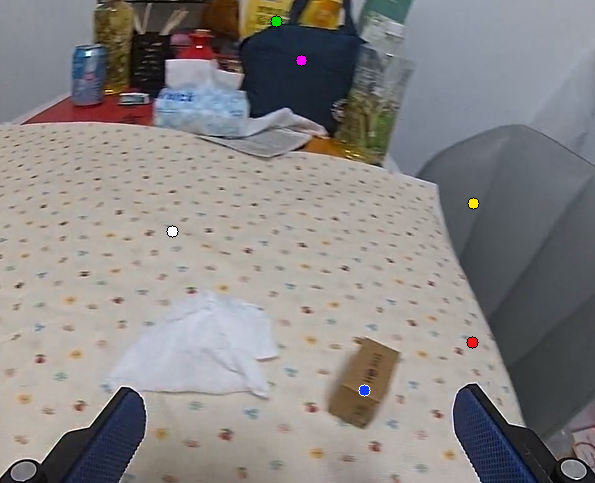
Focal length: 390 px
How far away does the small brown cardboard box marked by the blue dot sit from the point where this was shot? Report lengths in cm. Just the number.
20.5
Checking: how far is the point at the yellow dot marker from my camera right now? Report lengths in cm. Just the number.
63.3
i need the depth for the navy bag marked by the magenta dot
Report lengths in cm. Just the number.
60.2
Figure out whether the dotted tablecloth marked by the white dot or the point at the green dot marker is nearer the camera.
dotted tablecloth marked by the white dot
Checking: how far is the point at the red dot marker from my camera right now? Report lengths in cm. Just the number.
30.7
